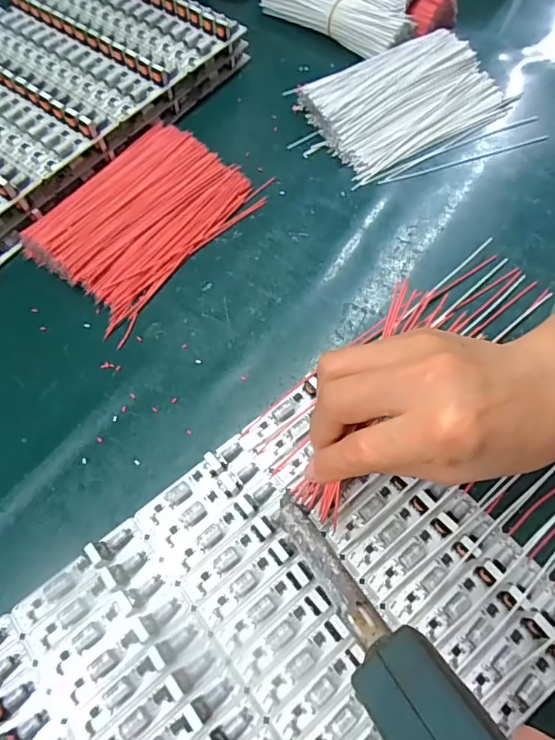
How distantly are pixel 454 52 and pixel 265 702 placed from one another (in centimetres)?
48.1

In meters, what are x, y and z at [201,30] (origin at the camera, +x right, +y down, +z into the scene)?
(-0.064, -0.287, 0.399)

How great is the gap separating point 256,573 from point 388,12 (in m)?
0.452

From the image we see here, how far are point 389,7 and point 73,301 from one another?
0.362 m

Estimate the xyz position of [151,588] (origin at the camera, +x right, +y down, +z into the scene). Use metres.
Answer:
(-0.065, 0.112, 0.243)

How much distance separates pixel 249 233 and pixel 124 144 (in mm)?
128

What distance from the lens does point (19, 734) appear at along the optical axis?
219 millimetres

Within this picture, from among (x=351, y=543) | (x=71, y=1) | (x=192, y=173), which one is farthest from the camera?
(x=71, y=1)

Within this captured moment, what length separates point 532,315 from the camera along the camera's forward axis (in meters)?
0.308

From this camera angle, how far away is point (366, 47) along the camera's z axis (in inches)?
16.40

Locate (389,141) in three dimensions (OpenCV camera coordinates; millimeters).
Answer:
(89, -181, 374)

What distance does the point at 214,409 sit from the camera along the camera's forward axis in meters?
0.291

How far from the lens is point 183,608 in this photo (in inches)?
9.52

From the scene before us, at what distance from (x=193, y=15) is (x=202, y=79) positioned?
0.051 meters

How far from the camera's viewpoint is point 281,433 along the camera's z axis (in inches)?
11.01

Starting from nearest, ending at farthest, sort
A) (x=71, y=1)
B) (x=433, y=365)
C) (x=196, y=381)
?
(x=433, y=365) < (x=196, y=381) < (x=71, y=1)

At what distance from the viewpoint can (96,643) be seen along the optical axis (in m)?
0.235

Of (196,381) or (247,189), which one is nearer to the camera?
(196,381)

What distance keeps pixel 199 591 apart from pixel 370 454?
4.63 inches

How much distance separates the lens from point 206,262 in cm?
33.8

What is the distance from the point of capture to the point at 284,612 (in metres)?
0.240

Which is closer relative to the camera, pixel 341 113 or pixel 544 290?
pixel 544 290

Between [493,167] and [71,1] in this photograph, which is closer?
[493,167]
